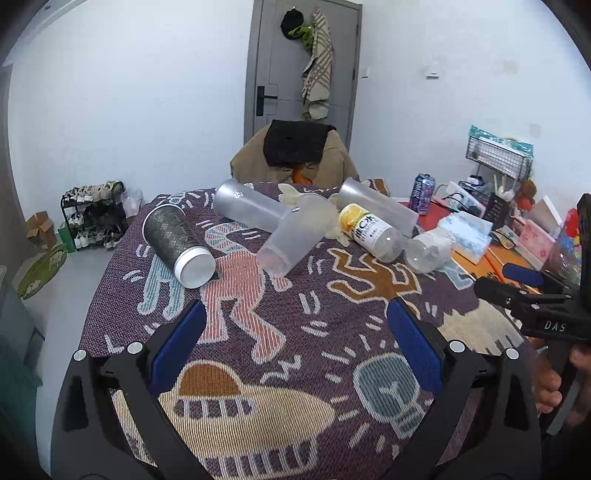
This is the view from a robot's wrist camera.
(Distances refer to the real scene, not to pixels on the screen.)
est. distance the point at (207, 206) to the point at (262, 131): 70.1 centimetres
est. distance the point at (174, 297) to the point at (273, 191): 35.6 centimetres
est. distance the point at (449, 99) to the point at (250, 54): 133.9 centimetres
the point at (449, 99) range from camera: 79.5 centimetres
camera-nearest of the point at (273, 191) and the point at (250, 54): the point at (273, 191)
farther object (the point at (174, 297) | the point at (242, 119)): the point at (242, 119)
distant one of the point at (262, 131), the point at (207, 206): the point at (262, 131)
